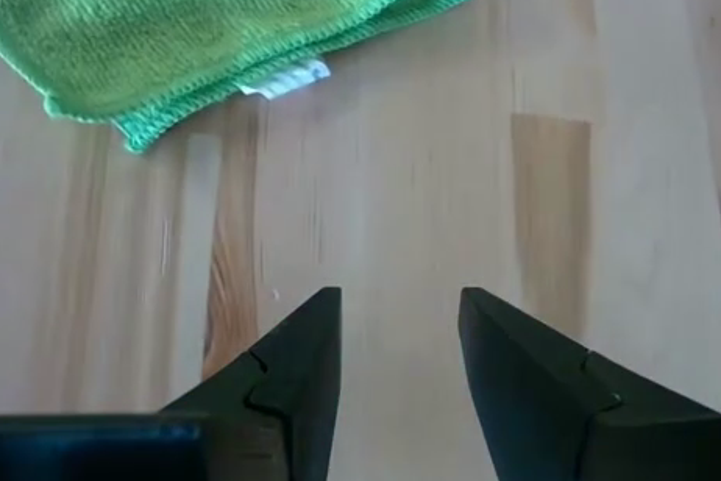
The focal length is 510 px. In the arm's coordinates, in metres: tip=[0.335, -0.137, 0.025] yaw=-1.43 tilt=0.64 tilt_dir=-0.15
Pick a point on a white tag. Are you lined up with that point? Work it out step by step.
White tag: pixel (281, 80)
Spot straight below the gripper: (371, 325)
Gap right in the image ~ -0.029 m
Gap up in the image ~ 0.070 m
Image right, in the arm's axes = (cos(yaw), sin(yaw)) = (cos(-1.43), sin(-1.43)) = (0.140, -0.990)
Image up, in the arm's axes = (-sin(yaw), cos(yaw)) = (0.990, 0.140)
Move = gap right * image right + gap up * image up = -0.029 * (0.140, -0.990) + 0.070 * (0.990, 0.140) = (0.065, 0.039) m
Target = tip + move = (0.335, -0.137) + (0.065, 0.039) = (0.400, -0.098) m
Distance to move = sqrt(0.065**2 + 0.039**2) = 0.076 m
Lined up (within 0.02 m)? 0.076 >= 0.02, so no
